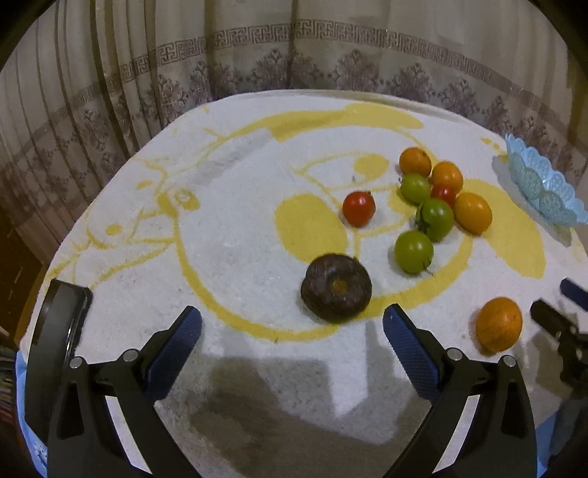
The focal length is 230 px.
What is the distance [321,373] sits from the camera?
11.3 centimetres

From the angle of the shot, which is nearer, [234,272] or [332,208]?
[234,272]

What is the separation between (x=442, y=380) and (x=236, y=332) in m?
0.11

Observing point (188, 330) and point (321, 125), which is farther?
point (321, 125)

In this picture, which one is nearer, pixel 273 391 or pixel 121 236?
pixel 273 391

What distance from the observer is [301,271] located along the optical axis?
15.4 cm

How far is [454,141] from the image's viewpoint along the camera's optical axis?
293 millimetres

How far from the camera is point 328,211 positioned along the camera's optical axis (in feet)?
0.62

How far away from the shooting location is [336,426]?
0.300 feet

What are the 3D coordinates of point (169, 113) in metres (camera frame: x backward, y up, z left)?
(-0.401, 0.298, 0.281)

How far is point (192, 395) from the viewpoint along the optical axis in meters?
0.10

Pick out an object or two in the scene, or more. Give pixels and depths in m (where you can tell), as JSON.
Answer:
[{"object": "lone orange", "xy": [498, 324]}, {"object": "dark brown fruit", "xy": [335, 288], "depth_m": 0.126}, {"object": "red tomato", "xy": [358, 208], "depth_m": 0.170}]

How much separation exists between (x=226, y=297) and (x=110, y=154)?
740 mm

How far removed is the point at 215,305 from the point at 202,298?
0.01 meters

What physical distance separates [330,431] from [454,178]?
0.818ft

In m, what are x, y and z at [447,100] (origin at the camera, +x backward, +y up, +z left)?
(-0.414, 0.388, -0.428)

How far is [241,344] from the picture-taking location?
123mm

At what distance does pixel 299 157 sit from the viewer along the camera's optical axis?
24.2 cm
